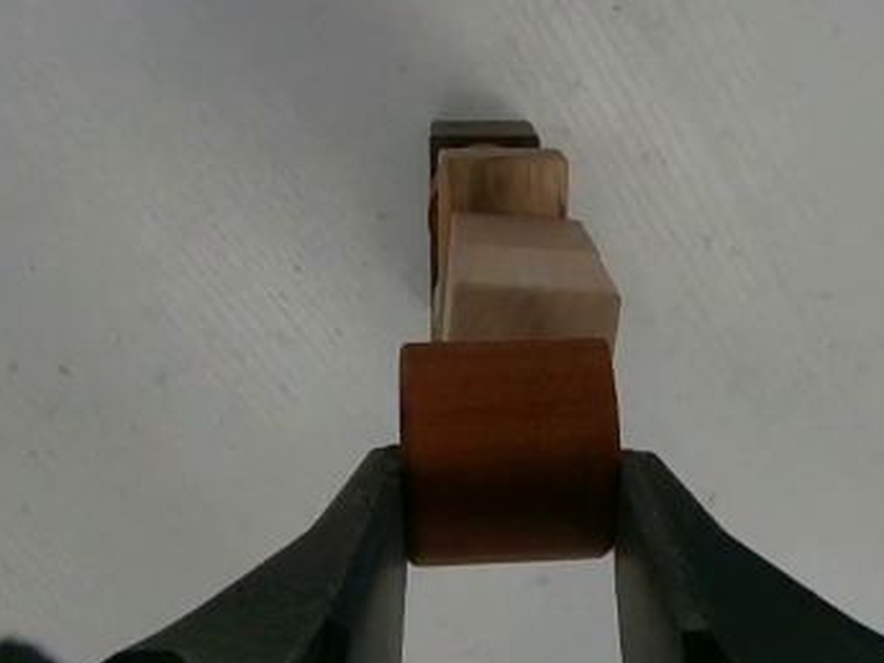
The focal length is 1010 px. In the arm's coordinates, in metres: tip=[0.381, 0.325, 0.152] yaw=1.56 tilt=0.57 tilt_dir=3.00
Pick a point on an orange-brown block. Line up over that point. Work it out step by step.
Orange-brown block: at (513, 454)
Going straight down, the gripper lands at: (521, 443)
Error right in the image ~ -0.002 m
Error up in the image ~ 0.002 m
Image right, in the arm's axes = (cos(yaw), sin(yaw)) = (cos(1.56), sin(1.56)) = (0.011, 1.000)
Image up, in the arm's axes = (-sin(yaw), cos(yaw)) = (-1.000, 0.011)
Move = error right * image right + error up * image up = -0.002 * (0.011, 1.000) + 0.002 * (-1.000, 0.011) = (-0.002, -0.002) m
New position = tip + move = (0.381, 0.325) + (-0.002, -0.002) = (0.379, 0.323) m
Distance to move = sqrt((-0.002)**2 + (-0.002)**2) = 0.003 m
Already lined up (within 0.02 m)? 0.003 < 0.02, so yes
